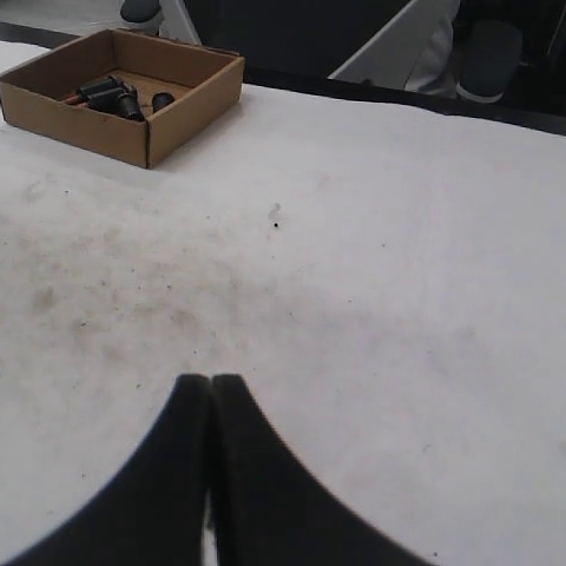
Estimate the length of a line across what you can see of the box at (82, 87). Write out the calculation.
Real size ≈ 18.3 cm
Edge pixels: (5, 71), (220, 117)
Apparent size = sqrt((220 - 5)^2 + (117 - 71)^2) = 220 px
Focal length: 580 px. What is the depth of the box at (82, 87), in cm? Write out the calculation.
Depth = focal length * real size / apparent size = 580 * 18.3 / 220 = 48.2 cm
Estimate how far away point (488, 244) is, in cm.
38.2
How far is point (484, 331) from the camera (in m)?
0.320
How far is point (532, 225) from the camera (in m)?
0.400
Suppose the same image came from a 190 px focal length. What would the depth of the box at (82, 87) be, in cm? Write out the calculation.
Depth = focal length * real size / apparent size = 190 * 18.3 / 220 = 15.8 cm
